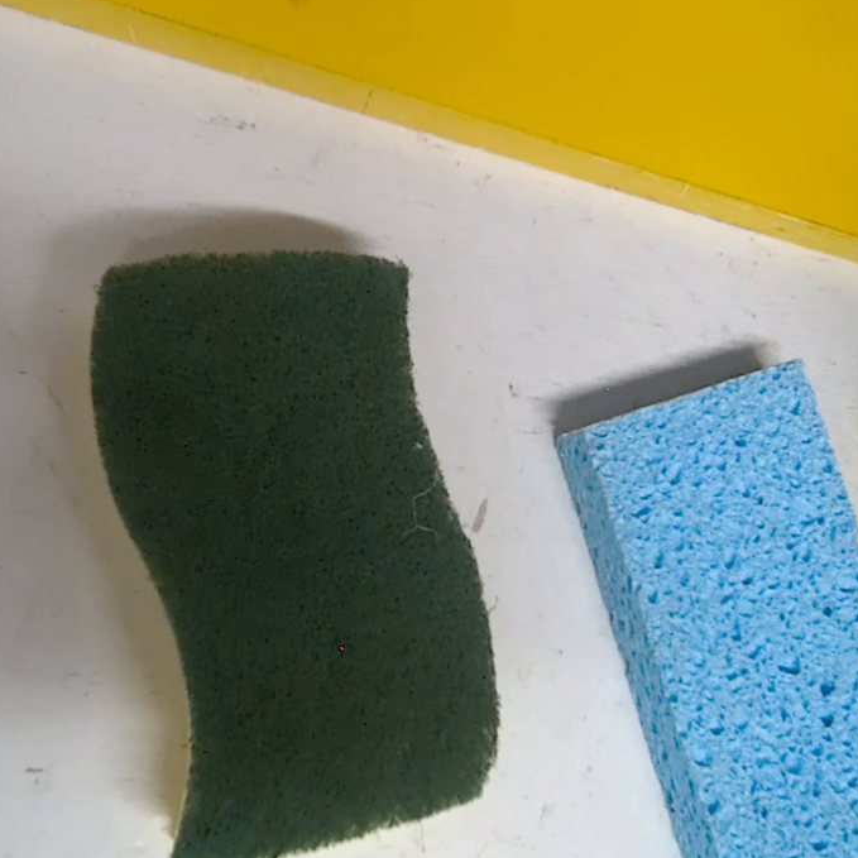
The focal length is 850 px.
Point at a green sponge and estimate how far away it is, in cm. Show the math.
Location: (259, 426)
Edges: (149, 571), (455, 517)
Apparent size = sqrt((455 - 149)^2 + (571 - 517)^2) = 311 px
Real size ≈ 6.4 cm
Distance from the camera = focal length * real size / apparent size = 850 * 6.4 / 311 = 17.5 cm
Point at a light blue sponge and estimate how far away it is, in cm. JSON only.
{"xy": [748, 616], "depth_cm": 21.6}
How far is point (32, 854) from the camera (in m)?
0.169
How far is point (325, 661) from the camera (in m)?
0.169
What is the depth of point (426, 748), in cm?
17.4
